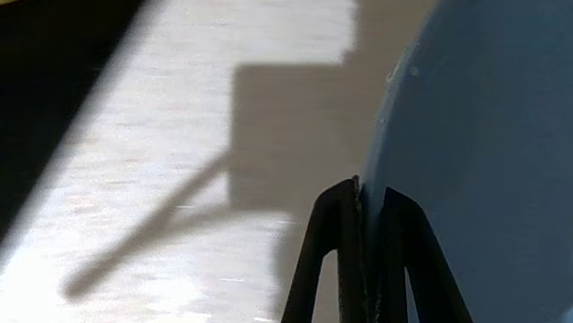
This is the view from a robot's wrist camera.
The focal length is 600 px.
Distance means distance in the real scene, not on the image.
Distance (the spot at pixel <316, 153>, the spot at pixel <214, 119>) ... 5 centimetres
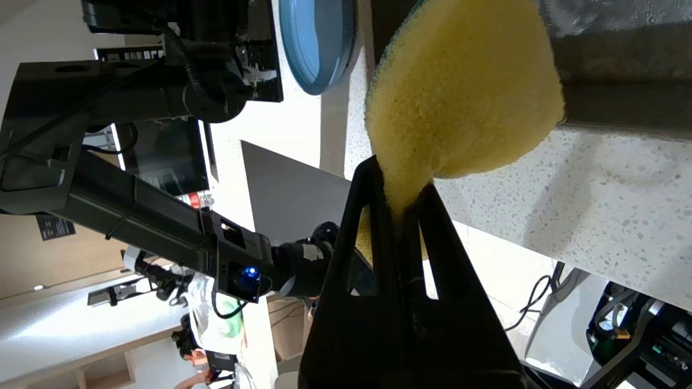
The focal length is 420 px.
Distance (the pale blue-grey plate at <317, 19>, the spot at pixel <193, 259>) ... 35 centimetres
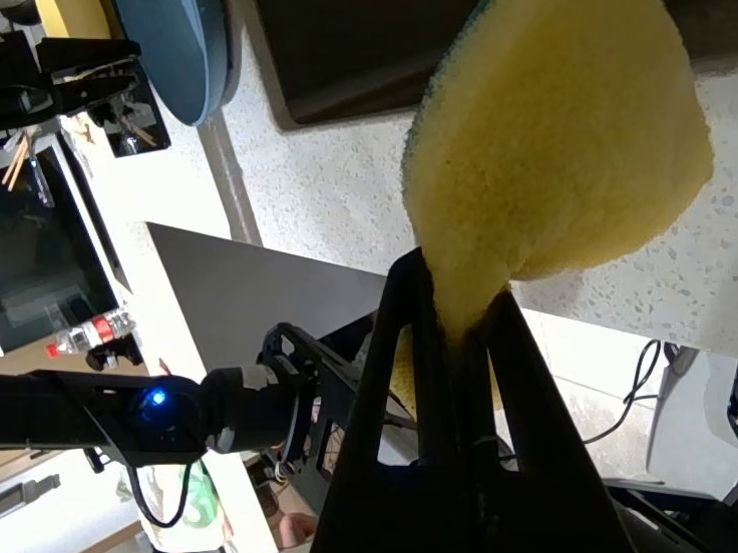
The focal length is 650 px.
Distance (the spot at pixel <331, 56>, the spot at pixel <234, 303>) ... 87 centimetres
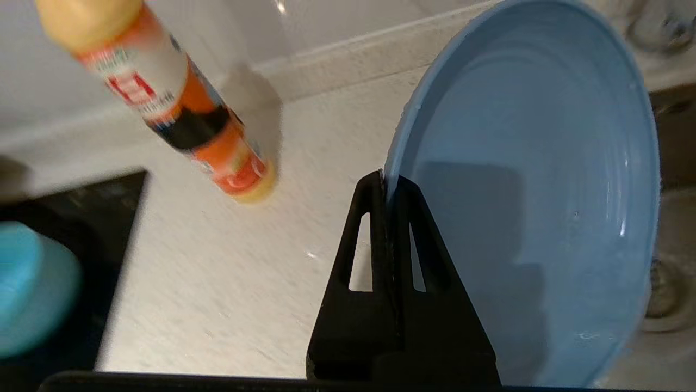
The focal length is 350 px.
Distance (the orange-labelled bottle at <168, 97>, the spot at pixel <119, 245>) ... 22 centimetres
